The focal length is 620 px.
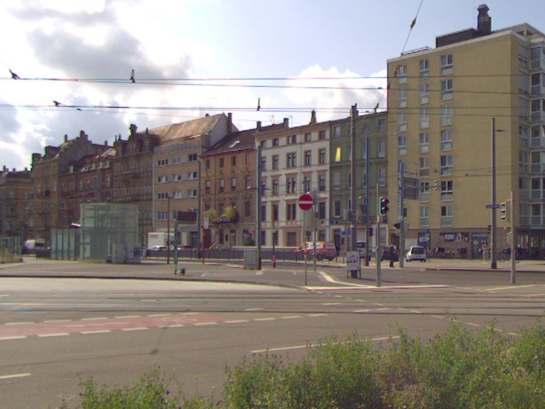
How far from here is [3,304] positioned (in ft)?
49.3

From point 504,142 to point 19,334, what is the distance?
199ft

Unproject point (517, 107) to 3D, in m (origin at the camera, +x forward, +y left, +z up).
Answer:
(65.31, -26.06, 9.90)

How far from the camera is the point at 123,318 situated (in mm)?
12175

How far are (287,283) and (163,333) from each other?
11.3 meters

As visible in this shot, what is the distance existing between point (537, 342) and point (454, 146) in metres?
64.1

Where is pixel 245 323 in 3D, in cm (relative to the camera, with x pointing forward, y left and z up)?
(1119, 47, -207)

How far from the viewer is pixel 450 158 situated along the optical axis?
67.9m

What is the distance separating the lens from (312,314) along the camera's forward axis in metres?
12.6

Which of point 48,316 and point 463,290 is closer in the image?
point 48,316

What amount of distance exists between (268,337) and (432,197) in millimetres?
62348

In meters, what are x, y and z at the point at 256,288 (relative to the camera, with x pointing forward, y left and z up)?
(19.60, 0.47, -2.55)

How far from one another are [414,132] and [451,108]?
16.9 feet

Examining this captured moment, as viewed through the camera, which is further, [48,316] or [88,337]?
[48,316]

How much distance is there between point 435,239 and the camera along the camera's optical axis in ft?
226

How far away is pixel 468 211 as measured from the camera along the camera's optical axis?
2598 inches

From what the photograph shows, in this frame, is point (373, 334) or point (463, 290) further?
point (463, 290)

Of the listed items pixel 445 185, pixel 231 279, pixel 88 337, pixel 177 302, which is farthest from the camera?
pixel 445 185

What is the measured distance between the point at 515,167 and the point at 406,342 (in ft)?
198

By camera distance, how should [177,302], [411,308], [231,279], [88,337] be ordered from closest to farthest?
[88,337] → [411,308] → [177,302] → [231,279]

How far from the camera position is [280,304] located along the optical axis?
14750 mm

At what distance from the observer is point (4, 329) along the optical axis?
10664 mm

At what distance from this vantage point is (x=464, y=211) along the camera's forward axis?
66.3 metres
